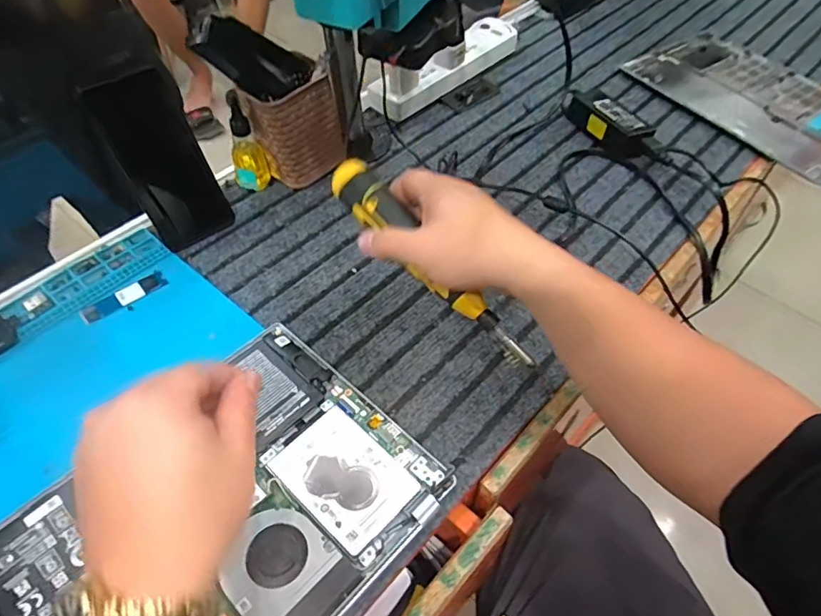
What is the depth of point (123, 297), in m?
0.49
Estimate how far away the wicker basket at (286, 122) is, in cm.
56.2
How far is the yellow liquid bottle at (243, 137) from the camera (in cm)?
55.0
